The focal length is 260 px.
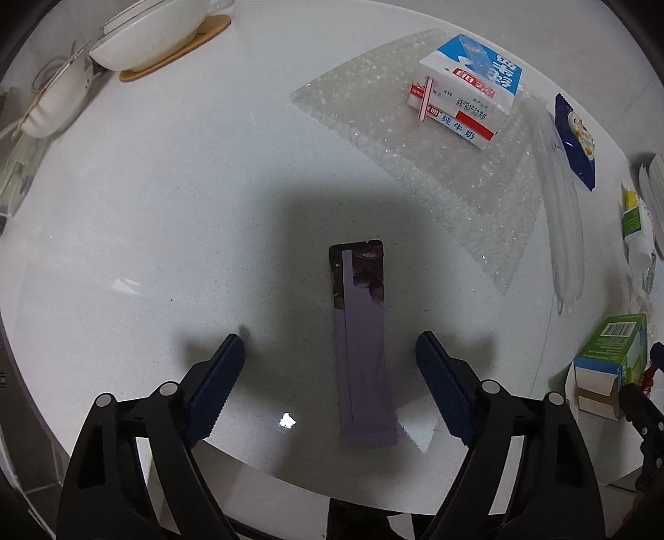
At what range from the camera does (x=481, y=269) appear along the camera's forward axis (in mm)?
128

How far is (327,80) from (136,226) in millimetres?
180

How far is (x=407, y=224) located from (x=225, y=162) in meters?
0.119

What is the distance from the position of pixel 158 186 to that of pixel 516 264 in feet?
0.800

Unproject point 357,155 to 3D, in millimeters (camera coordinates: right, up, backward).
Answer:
(17, 71, -144)

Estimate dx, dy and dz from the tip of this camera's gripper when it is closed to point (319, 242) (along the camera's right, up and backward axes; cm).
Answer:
(-0.5, 5.0, -0.1)

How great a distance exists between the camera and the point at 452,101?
0.122 metres

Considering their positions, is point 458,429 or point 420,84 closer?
point 458,429

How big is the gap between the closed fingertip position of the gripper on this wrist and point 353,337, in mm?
16

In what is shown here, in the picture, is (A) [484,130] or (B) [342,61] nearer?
(A) [484,130]

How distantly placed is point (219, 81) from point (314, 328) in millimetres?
227

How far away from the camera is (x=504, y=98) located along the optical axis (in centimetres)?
10.5

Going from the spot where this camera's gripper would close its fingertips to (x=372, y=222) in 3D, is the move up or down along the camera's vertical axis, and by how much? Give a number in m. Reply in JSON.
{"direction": "up", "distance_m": 0.062}

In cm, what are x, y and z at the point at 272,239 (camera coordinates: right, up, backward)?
(-3.1, 1.7, -13.2)

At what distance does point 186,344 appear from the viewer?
12.0cm

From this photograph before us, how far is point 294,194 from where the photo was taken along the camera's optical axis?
5.43 inches

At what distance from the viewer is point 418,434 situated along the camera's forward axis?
0.358ft

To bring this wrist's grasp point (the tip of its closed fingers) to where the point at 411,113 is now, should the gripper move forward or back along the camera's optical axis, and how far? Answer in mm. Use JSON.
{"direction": "forward", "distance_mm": 23}

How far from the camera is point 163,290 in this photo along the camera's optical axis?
126mm

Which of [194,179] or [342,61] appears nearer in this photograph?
[194,179]

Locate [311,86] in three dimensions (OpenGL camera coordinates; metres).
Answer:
(-0.015, 0.145, -0.161)

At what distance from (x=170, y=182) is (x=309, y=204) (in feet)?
0.332

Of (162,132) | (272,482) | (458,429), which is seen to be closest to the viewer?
(458,429)

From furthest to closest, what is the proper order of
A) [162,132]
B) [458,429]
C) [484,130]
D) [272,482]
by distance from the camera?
[162,132]
[484,130]
[272,482]
[458,429]

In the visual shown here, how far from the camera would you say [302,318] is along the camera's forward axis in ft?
0.405

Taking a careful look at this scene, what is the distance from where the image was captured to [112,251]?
5.21 inches

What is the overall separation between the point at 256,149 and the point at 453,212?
12.8 cm
